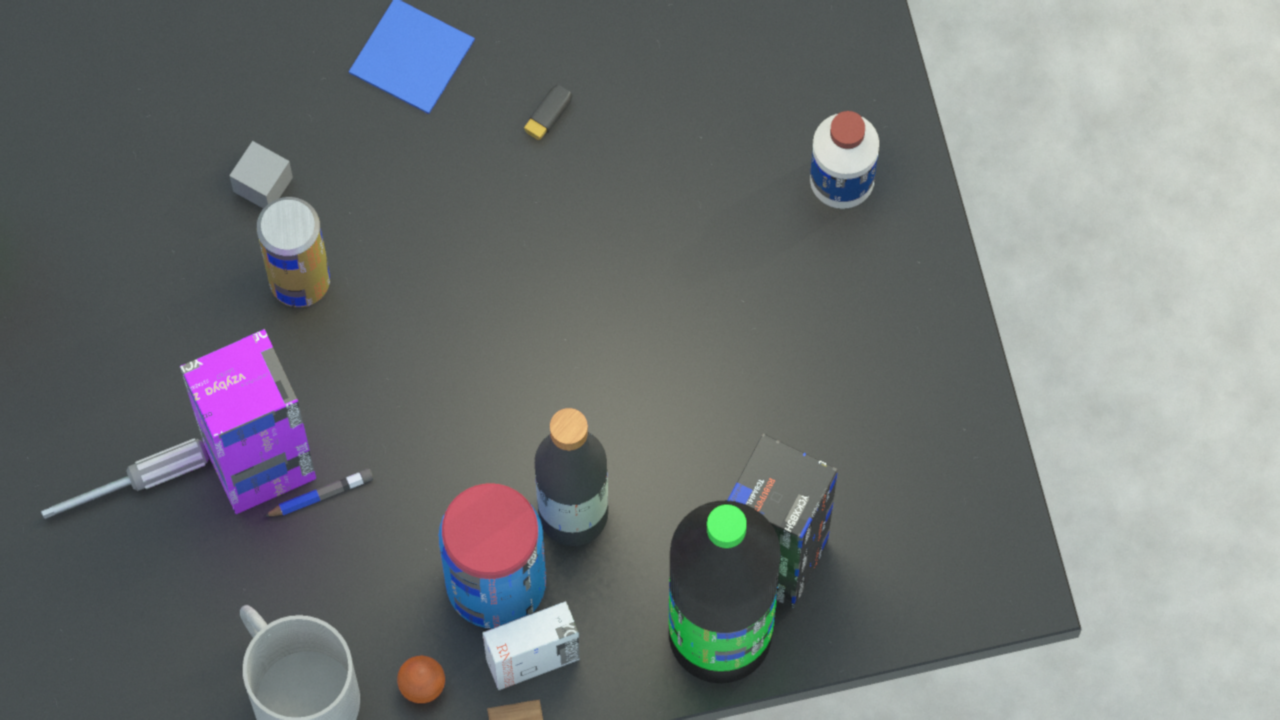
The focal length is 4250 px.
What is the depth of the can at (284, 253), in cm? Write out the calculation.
Real size ≈ 5.1 cm
Edges: (263, 258), (323, 246)
Size in pixels = √((323 − 263)² + (258 − 246)²) = 61 px
Distance = focal length × real size / size in pixels = 4250 × 5.1 / 61 = 355.3 cm
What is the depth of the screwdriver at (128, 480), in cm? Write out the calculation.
Real size ≈ 14.8 cm
Edges: (43, 515), (205, 449)
Size in pixels = √((205 − 43)² + (515 − 449)²) = 175 px
Distance = focal length × real size / size in pixels = 4250 × 14.8 / 175 = 359.4 cm
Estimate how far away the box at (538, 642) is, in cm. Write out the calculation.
Real size ≈ 7.8 cm
Edges: (488, 662), (576, 628)
Size in pixels = √((576 − 488)² + (662 − 628)²) = 94 px
Distance = focal length × real size / size in pixels = 4250 × 7.8 / 94 = 352.7 cm
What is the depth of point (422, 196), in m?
3.725
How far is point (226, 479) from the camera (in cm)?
353.7
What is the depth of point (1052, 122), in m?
4.679
